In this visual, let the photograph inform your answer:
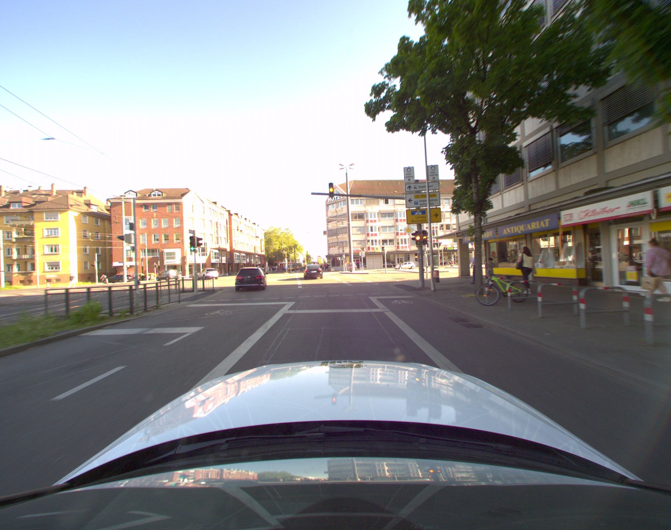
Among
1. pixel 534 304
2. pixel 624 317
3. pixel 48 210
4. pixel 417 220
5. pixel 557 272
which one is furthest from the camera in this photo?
pixel 48 210

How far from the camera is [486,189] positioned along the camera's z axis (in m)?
9.91

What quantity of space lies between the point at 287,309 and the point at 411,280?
42.7ft

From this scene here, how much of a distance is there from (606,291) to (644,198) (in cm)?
333

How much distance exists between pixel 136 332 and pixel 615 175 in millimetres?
14913

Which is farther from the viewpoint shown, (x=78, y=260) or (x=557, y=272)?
(x=78, y=260)

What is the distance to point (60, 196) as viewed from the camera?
5987cm

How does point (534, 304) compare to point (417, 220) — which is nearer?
point (534, 304)

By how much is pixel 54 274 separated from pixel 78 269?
3.45 metres

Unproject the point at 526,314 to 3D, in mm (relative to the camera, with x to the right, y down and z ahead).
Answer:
(4679, 1187, 6334)

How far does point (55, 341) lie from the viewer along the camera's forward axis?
17.3ft

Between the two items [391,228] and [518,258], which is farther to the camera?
[391,228]

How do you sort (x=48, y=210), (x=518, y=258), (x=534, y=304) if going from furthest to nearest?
(x=48, y=210), (x=518, y=258), (x=534, y=304)

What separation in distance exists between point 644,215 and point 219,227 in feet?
233

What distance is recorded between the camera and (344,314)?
7403 millimetres

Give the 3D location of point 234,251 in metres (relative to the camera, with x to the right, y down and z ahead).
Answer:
(-28.95, -3.90, 75.71)

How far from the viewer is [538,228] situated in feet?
33.1

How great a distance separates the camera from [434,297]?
10150 millimetres

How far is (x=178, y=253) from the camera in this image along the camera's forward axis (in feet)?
183

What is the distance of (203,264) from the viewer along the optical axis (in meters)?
64.7

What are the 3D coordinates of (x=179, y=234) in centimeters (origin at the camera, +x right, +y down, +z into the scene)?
(-3383, -667, 5700)

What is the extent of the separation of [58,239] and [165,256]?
19.7 meters

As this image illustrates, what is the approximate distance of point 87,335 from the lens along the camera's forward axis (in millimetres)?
5733
